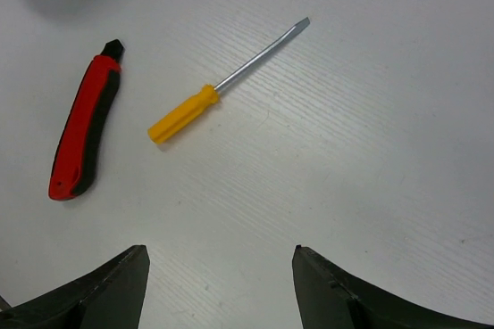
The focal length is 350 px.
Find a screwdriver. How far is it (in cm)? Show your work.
Location: (187, 112)
Edges: (152, 139), (307, 18)
Apparent span = √((307 - 152)² + (139 - 18)²) = 197 px
Physical span ≈ 15.7 cm
Distance from the camera = focal length × physical span / apparent span = 350 × 15.7 / 197 = 27.9 cm
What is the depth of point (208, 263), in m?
0.294
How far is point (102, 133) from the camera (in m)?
0.334
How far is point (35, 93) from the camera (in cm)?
36.2
